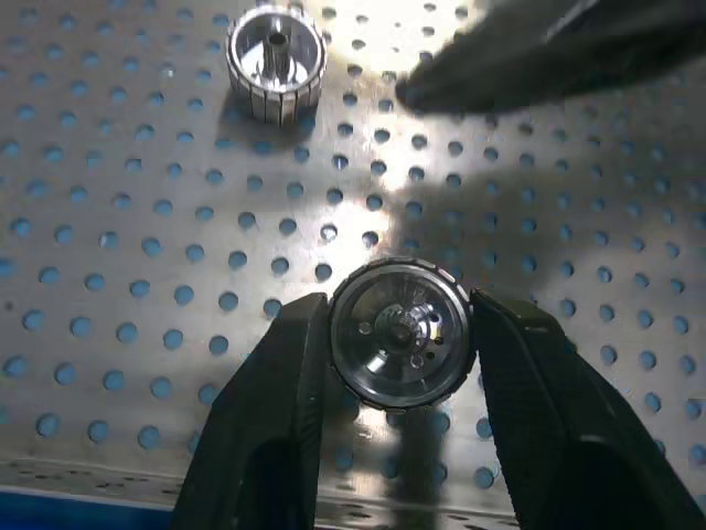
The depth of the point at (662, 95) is 8 inches.
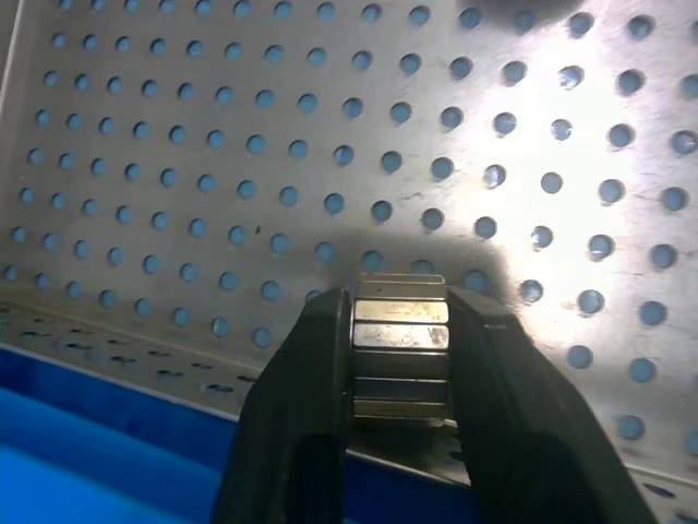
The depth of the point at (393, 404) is 3 inches.
